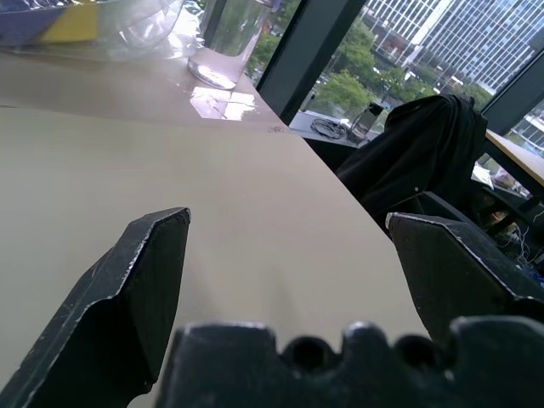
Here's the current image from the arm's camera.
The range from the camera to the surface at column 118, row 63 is 33.3cm.
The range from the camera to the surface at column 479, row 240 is 7.2cm.
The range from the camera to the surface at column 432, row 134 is 86.3cm.
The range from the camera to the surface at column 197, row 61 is 41.7cm.
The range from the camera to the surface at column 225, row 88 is 43.6cm.
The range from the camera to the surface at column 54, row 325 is 5.6cm.
